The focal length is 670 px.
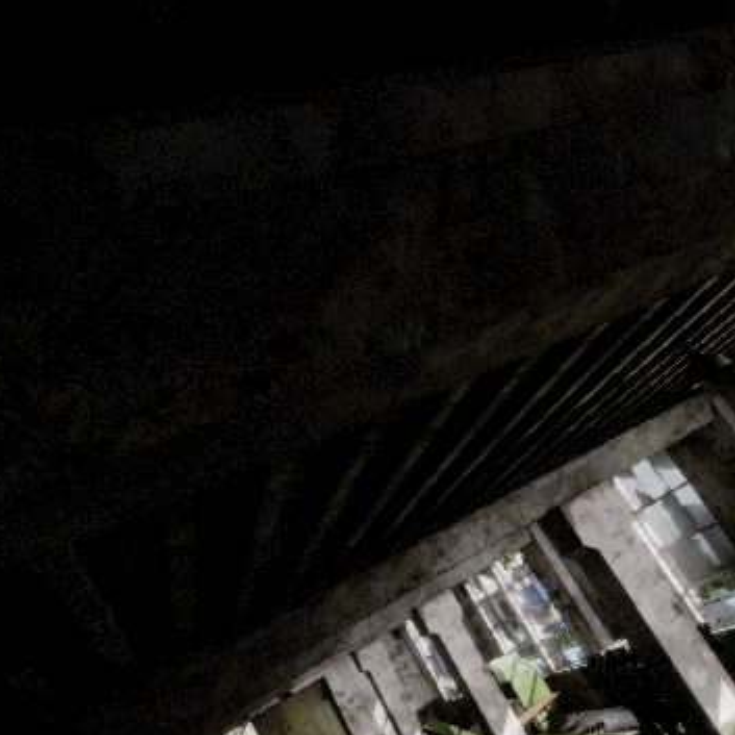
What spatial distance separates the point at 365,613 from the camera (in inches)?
265

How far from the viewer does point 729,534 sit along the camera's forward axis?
982 cm

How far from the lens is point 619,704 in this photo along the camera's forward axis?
1364 cm

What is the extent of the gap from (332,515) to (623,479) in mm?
23836

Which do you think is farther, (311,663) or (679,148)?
(311,663)

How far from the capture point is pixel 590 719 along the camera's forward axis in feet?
46.0

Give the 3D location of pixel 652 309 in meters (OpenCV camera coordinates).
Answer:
(1.85, -0.36, 4.24)

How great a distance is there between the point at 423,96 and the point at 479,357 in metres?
0.49

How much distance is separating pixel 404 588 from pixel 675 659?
3190 mm

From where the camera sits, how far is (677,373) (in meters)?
7.90

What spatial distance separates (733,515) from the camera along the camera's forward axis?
966 cm

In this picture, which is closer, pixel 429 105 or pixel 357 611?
pixel 429 105

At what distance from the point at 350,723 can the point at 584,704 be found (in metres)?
10.4

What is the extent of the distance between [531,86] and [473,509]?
8.18 meters

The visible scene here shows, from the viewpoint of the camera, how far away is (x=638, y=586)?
741 centimetres

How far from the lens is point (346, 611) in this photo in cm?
665

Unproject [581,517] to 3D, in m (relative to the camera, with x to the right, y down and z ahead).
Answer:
(2.59, 1.82, 7.72)

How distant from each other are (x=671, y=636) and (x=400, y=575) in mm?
3224

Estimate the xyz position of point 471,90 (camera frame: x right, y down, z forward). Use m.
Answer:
(0.19, -0.49, 1.22)

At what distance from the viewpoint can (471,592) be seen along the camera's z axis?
18200 mm

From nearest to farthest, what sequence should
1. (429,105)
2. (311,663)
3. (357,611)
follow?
(429,105) → (357,611) → (311,663)

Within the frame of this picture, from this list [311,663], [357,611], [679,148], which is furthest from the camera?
[311,663]
